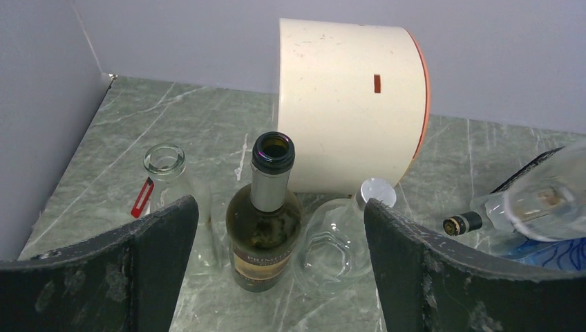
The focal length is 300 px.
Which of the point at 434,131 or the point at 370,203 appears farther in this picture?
the point at 434,131

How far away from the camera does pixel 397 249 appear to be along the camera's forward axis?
0.338ft

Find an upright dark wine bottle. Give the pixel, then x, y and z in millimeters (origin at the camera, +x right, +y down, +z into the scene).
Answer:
[266,228], at (-23, 53, 262)

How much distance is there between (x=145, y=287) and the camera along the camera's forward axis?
0.096 meters

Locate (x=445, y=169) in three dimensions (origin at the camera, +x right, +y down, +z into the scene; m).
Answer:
(0.305, 0.004, 0.591)

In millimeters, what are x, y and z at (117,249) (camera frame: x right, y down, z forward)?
(-48, 23, 82)

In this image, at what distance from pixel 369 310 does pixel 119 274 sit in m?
0.417

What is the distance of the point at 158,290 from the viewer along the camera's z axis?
0.105 metres

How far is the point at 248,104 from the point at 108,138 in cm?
26.4

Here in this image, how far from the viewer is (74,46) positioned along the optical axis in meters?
0.523

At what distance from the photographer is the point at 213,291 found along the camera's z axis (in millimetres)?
410

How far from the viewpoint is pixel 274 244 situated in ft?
0.889

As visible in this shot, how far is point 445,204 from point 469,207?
0.158 ft

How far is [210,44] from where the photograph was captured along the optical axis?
56.1cm

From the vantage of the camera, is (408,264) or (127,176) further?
(127,176)

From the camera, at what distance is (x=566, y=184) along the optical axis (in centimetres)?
37.9

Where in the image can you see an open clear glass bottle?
(164,166)

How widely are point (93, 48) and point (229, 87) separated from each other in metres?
0.268

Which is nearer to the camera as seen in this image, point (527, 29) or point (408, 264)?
point (408, 264)
